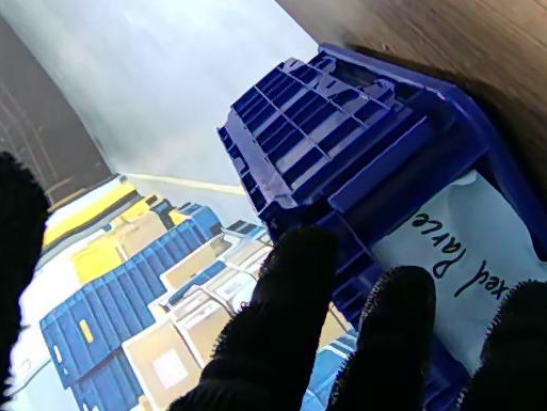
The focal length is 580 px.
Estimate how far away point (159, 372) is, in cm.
59.2
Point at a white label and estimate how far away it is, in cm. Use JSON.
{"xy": [172, 372], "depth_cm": 58.9}
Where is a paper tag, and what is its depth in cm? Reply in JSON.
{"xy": [465, 236], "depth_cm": 35.7}
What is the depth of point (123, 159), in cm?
77.4
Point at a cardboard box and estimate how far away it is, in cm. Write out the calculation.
Pixel: (205, 254)
Edge pixels: (164, 285), (226, 239)
Size in the image = sqrt((226 - 164)**2 + (285 - 239)**2) = 77 px
True size ~ 8.5 cm
Distance = focal length * true size / size in the image = 580 * 8.5 / 77 = 64.0 cm
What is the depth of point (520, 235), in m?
0.36
